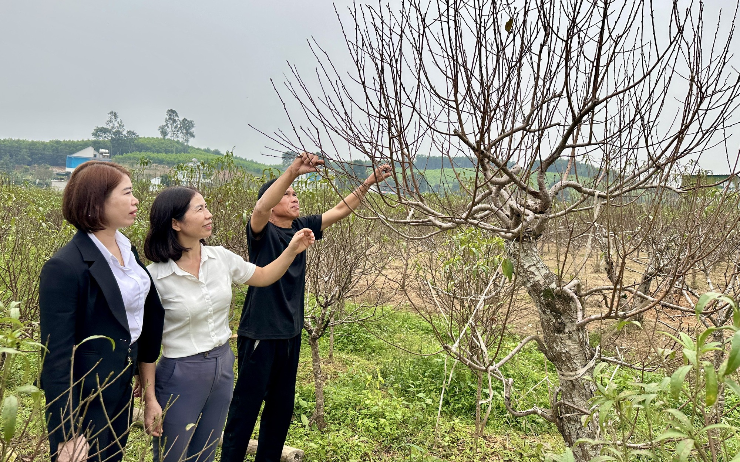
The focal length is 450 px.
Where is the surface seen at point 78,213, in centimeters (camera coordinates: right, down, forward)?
(-111, -7, 171)

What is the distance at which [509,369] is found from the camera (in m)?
4.80

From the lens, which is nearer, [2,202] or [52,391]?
[52,391]

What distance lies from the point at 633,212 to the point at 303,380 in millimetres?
6124

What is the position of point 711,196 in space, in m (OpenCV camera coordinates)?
(2.35, -0.24, 3.10)

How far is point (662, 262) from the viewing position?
387 cm

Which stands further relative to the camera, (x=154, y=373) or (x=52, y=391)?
(x=154, y=373)

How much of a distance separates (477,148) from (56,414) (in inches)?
70.3

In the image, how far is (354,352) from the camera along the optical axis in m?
5.69

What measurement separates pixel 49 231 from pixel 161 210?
424 centimetres

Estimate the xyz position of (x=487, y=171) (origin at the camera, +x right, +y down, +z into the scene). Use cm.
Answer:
(48, -24, 184)

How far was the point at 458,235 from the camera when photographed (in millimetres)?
3463

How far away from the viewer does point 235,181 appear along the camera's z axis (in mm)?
6164

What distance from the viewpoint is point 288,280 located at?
255 centimetres

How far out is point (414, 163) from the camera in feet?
7.13

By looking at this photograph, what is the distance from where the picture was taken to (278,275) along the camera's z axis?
2336 millimetres

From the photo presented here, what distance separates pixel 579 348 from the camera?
6.97 feet

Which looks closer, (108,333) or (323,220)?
(108,333)

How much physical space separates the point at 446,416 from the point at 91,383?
311cm

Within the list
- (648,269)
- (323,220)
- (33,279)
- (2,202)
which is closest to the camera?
(323,220)

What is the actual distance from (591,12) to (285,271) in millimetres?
1825

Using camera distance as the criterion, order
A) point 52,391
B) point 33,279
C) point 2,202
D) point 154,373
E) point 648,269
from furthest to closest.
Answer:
point 2,202, point 648,269, point 33,279, point 154,373, point 52,391

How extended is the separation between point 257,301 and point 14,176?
10.7 meters
